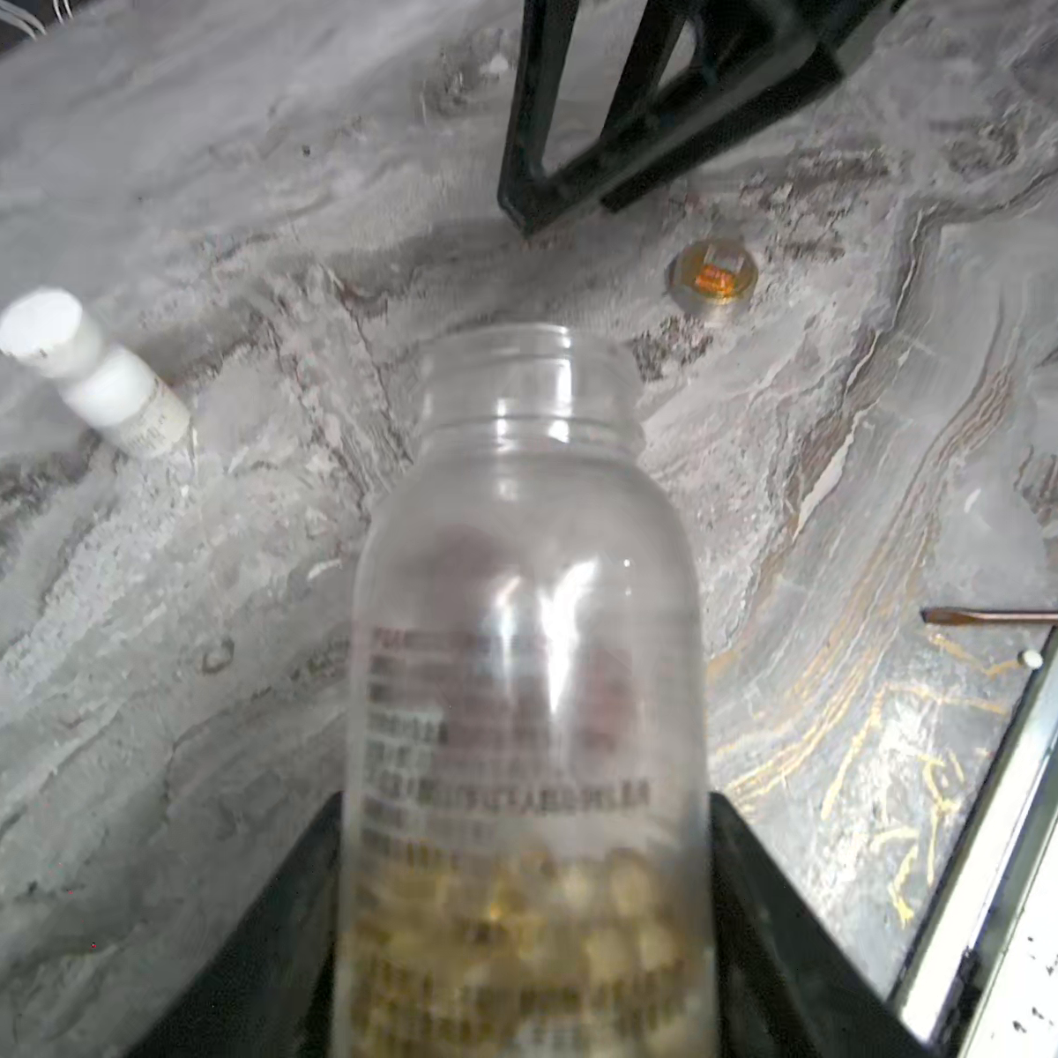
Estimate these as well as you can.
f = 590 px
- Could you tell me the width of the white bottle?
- About 0.029 metres.
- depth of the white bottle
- 0.217 metres.
